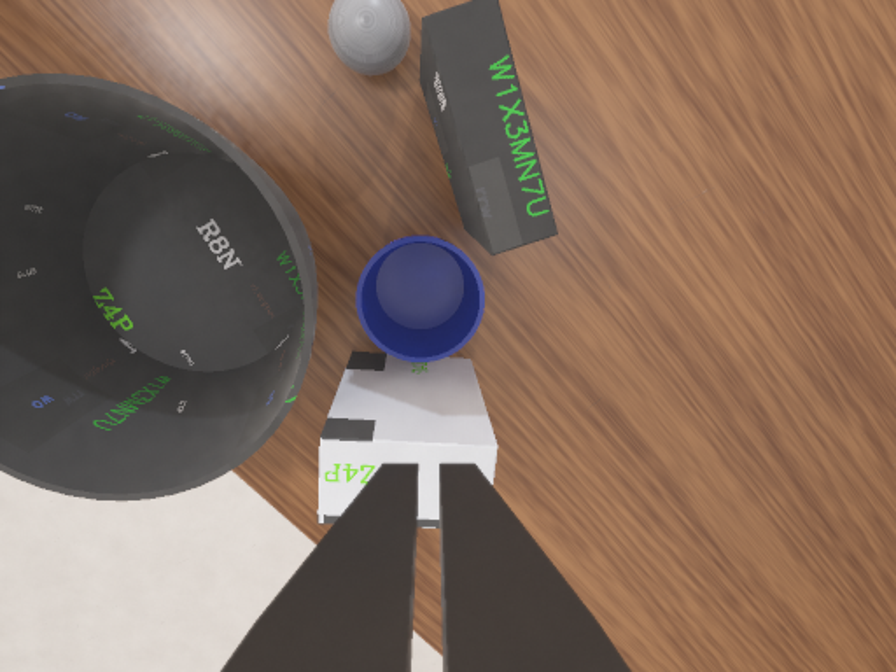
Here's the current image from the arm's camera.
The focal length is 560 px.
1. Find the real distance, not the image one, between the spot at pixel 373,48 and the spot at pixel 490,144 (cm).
about 11 cm
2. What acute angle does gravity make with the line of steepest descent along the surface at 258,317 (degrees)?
about 90 deg
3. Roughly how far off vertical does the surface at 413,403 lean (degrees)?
about 0 deg
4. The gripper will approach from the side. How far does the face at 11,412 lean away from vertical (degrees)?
about 8 deg
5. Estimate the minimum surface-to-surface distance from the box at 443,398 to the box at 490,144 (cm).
about 8 cm
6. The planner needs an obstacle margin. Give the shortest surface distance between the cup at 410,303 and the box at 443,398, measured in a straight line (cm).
about 1 cm
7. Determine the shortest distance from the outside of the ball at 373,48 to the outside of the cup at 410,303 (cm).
about 8 cm
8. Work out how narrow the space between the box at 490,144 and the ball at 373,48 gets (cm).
about 1 cm
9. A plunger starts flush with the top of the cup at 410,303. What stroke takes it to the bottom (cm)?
about 4 cm
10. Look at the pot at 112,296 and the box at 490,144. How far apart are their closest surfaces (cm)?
about 7 cm
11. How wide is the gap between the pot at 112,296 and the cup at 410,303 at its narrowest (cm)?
about 2 cm
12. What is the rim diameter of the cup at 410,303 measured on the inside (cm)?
about 6 cm
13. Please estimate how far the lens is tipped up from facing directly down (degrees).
about 16 deg
